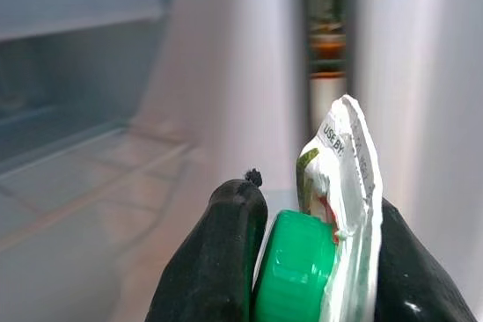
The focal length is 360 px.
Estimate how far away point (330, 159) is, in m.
0.094
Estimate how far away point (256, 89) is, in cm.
24.6
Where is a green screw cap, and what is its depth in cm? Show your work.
Pixel: (297, 262)
Edges: (260, 270), (324, 286)
Size in the image = √((324 - 260)² + (286 - 270)²) = 66 px
Real size ≈ 1.3 cm
Distance = focal length · real size / size in the image = 360 · 1.3 / 66 = 7.1 cm
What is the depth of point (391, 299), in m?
0.061
